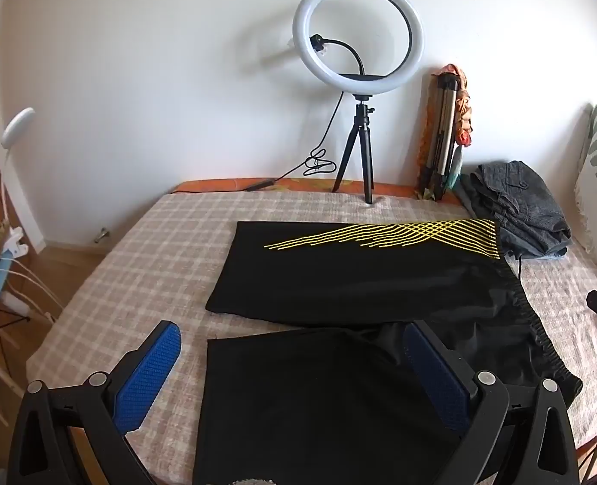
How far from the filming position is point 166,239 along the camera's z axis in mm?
473

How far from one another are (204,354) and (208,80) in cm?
60.1

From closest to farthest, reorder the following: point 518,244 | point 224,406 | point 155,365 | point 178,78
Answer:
point 155,365 → point 224,406 → point 518,244 → point 178,78

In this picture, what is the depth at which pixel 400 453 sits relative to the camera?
0.176 meters

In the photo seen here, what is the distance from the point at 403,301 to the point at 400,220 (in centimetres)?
22.0

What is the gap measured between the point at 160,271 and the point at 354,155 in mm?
497

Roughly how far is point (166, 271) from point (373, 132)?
0.531m

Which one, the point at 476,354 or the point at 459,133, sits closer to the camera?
the point at 476,354

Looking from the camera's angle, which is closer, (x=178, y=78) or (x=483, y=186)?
(x=483, y=186)

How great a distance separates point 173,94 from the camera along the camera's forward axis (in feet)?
1.844

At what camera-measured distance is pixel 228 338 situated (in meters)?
0.286

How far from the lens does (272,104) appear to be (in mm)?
564

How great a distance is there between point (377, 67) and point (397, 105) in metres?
0.102

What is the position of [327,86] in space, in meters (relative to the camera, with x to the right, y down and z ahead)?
(0.067, -0.353, 0.524)

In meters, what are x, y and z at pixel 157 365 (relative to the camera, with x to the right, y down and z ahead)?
(-0.053, 0.046, 0.082)

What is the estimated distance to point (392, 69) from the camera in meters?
0.469

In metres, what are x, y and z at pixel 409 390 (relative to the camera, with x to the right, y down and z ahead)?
(0.114, 0.151, 0.222)

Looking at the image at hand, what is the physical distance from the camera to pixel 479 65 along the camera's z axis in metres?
0.407

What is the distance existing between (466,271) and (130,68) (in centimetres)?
92.6

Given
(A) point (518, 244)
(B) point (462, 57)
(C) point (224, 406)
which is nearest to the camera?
(C) point (224, 406)

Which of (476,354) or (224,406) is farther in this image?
(476,354)

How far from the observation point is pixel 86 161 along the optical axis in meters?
0.712

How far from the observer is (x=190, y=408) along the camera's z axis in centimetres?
22.2
